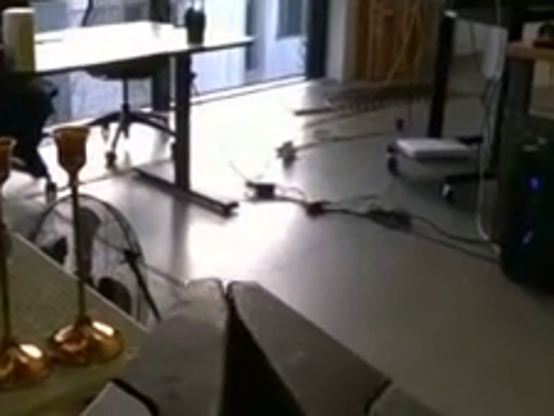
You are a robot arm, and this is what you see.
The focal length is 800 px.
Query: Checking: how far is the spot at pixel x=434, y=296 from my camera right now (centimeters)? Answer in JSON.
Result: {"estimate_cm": 300.3}
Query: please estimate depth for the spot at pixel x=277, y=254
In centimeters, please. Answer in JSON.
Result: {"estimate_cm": 331.6}
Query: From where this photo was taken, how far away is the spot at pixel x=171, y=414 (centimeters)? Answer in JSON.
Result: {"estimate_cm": 6.8}
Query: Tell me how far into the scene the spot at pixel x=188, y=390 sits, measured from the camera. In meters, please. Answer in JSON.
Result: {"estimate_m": 0.073}
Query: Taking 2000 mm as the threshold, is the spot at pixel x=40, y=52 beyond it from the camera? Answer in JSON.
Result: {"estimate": true}
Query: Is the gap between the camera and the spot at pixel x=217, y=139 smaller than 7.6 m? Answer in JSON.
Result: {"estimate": true}
